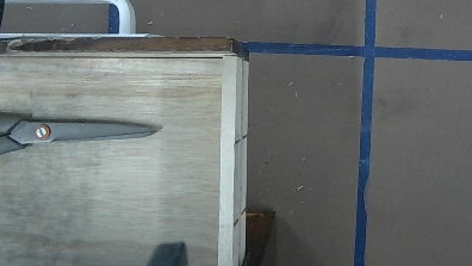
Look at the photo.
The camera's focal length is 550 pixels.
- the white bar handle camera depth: 374 mm
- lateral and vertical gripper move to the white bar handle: 142 mm left, 69 mm up
